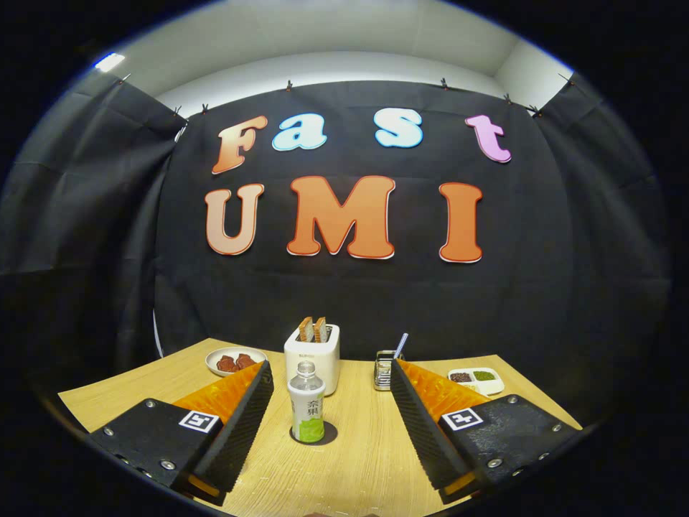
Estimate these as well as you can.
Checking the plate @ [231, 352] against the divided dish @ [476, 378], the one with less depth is the divided dish.
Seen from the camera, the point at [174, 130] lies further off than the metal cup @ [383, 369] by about forty-four centimetres.
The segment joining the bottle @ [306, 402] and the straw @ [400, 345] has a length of thirty-seven centimetres.
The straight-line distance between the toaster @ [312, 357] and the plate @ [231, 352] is thirty-five centimetres.
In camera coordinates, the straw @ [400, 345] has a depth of fifty-seven centimetres.
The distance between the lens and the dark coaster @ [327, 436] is thirty centimetres.
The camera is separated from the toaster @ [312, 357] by forty-four centimetres.
